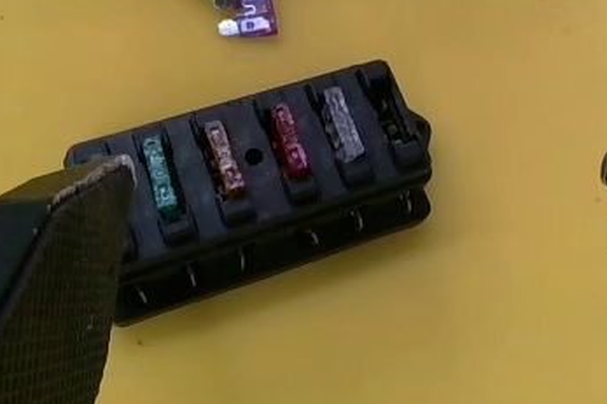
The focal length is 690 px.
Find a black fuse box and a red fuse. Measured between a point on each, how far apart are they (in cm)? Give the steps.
Black fuse box: pixel (313, 174), depth: about 18.4 cm
Red fuse: pixel (286, 137), depth: about 18.5 cm
Difference across the image: about 1.2 cm
Depth difference = 18.5 - 18.4 = 0.1 cm
Distance = sqrt(difference across the image^2 + depth difference^2) = sqrt(1.2^2 + 0.1^2) = 1.2 cm
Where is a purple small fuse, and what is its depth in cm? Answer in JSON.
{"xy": [251, 20], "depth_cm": 21.9}
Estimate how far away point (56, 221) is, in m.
0.074
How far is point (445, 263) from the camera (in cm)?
19.5
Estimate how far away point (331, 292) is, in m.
0.189
